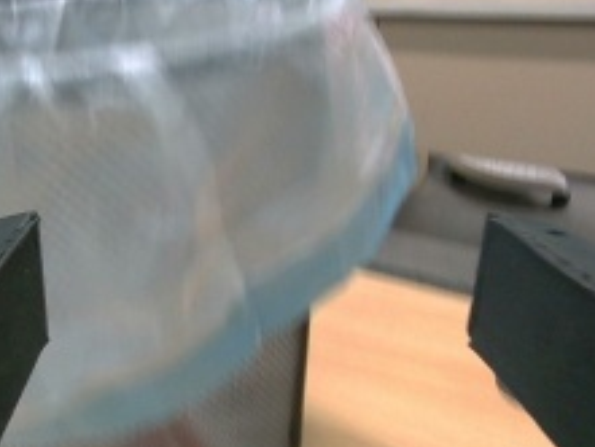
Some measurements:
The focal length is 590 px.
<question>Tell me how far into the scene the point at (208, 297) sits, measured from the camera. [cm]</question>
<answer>17.7 centimetres</answer>
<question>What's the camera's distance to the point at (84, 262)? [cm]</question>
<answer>15.7 centimetres</answer>
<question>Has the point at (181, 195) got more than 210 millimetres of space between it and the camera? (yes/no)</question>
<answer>no</answer>
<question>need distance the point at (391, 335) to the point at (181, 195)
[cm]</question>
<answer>34.4 centimetres</answer>
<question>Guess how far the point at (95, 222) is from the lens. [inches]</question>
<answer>6.0 inches</answer>
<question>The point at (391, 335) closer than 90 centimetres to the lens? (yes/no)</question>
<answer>yes</answer>
